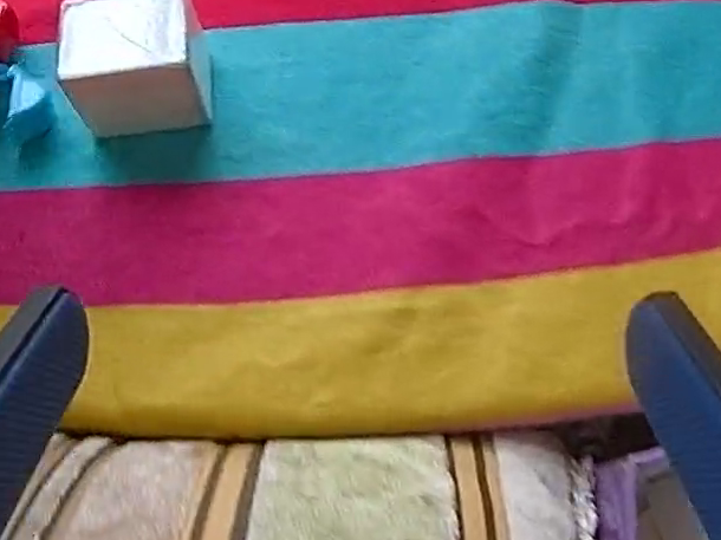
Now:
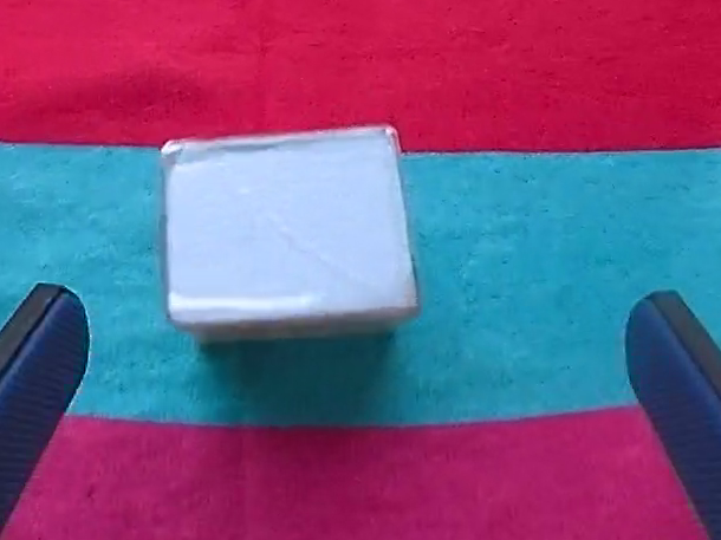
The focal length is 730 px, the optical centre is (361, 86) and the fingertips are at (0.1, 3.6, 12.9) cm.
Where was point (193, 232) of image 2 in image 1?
[73, 38]
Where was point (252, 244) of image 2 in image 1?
[103, 39]
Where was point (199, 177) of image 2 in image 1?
[79, 13]
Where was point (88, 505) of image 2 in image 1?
[19, 245]
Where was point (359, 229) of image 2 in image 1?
[160, 29]
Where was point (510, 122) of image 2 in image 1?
[297, 6]
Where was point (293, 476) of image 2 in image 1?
[143, 214]
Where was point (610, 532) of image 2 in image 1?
[359, 255]
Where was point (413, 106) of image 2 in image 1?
[234, 3]
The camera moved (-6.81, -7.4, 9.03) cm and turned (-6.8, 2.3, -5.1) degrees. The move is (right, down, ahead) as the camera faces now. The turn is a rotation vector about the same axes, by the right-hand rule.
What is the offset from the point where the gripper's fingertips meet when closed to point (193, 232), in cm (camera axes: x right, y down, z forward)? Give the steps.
Match in image 1: (73, 38)
Lens distortion: noticeable, but triangulation still works here
Without the rotation = (73, 38) rotated by (6.8, -2.3, 5.1) degrees = (43, -79)
Shift in y = -79 - 232 = -311 px
Pixels from centre = -79 - 86 = -165 px
Depth = (focal length * move down - pixels from centre * move ahead) / shift = (730 * (-7.4) - (-165) * 9.03) / (-311) = (-5402 - (-1489.95)) / (-311) = -3912.05 / (-311) = 12.6 cm
Right of the camera = (x - centre x) * depth / focal length = (193 - 361) * 12.6 / 730 = -2.9 cm
Down from the camera = (y - centre y) * depth / focal length = (232 - 86) * 12.6 / 730 = 2.5 cm
From the fingertips = (right, down, depth) - fingertips = (-2.9, 2.5, 12.6) - (0.1, 3.6, 12.9) = (-3.0, -1.1, -0.3) cm
Would the fingertips close on that exact spot? maybe
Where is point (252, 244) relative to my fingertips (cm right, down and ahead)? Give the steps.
Match in image 1: (103, 39)
Lens distortion: small
Without the rotation = (103, 39) rotated by (6.8, -2.3, 5.1) degrees = (74, -75)
Shift in y = -75 - 244 = -319 px
Pixels from centre = -75 - 86 = -161 px
Depth = (focal length * move down - pixels from centre * move ahead) / shift = (730 * (-7.4) - (-161) * 9.03) / (-319) = (-5402 - (-1453.83)) / (-319) = -3948.17 / (-319) = 12.4 cm
Right of the camera = (x - centre x) * depth / focal length = (252 - 361) * 12.4 / 730 = -1.9 cm
Down from the camera = (y - centre y) * depth / focal length = (244 - 86) * 12.4 / 730 = 2.7 cm
From the fingertips = (right, down, depth) - fingertips = (-1.9, 2.7, 12.4) - (0.1, 3.6, 12.9) = (-2.0, -0.9, -0.5) cm
Would the fingertips close on that exact spot? maybe
